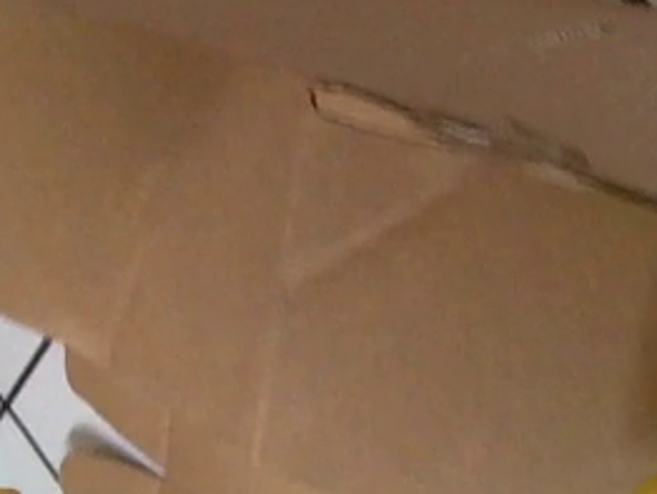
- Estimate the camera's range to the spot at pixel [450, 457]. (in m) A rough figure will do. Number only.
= 0.12
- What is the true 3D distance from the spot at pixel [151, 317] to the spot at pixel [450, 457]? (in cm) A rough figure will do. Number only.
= 4
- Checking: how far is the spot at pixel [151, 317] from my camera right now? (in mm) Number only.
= 134
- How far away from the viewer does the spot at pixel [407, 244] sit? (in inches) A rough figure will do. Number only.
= 4
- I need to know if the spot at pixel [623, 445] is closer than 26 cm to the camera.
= yes
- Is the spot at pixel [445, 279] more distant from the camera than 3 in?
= yes
